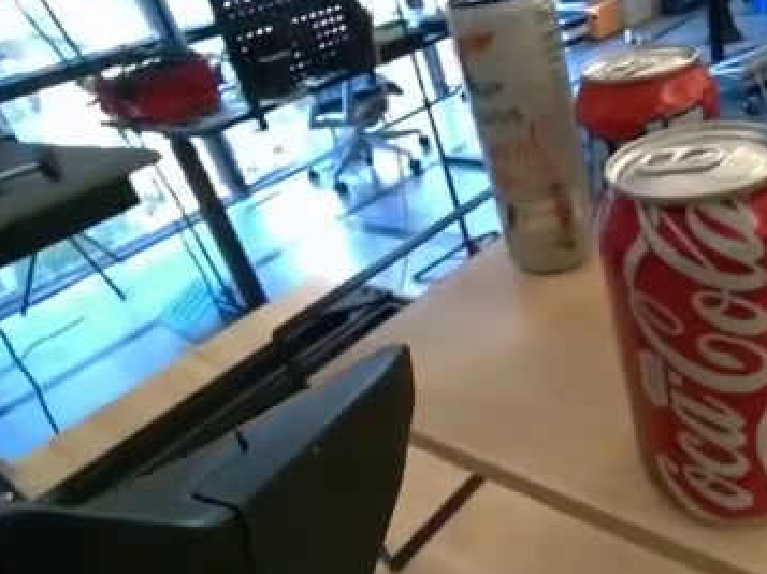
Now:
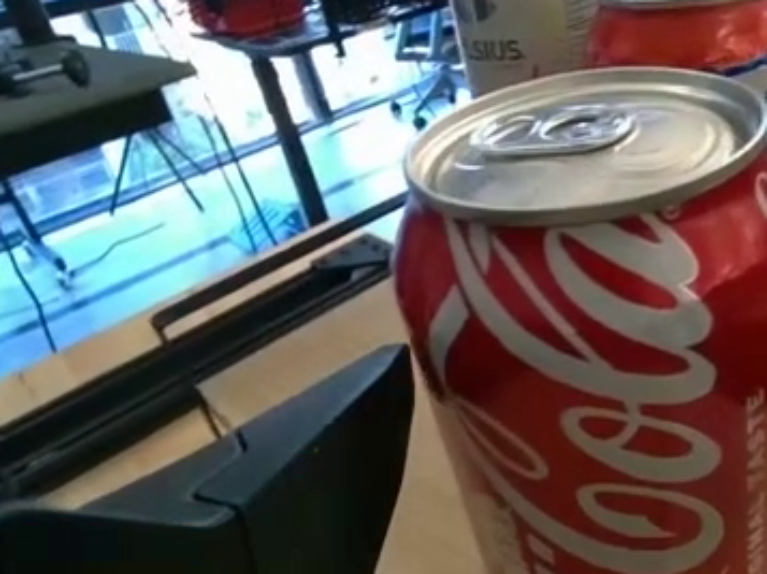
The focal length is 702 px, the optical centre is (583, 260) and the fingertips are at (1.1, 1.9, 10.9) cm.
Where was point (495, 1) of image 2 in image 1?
[502, 82]
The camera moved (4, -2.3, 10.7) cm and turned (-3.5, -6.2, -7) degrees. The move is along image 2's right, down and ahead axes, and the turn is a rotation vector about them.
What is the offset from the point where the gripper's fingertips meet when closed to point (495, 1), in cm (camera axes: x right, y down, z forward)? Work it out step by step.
Match in image 1: (502, 82)
Lens distortion: small
Without the rotation = (502, 82) rotated by (3.5, 6.2, 7) degrees = (603, 33)
Shift in x = 603 - 495 = 108 px
Pixels from centre = 603 - 583 = 20 px
Depth = (focal length * move right - pixels from centre * move ahead) / shift = (702 * 4 - 20 * 10.7) / 108 = (2808 - 214) / 108 = 2594 / 108 = 24.0 cm
Right of the camera = (x - centre x) * depth / focal length = (495 - 583) * 24.0 / 702 = -3.0 cm
Down from the camera = (y - centre y) * depth / focal length = (1 - 260) * 24.0 / 702 = -8.9 cm
From the fingertips = (right, down, depth) - fingertips = (-3.0, -8.9, 24.0) - (1.1, 1.9, 10.9) = (-4.1, -10.8, 13.1) cm
Between the fingers? no
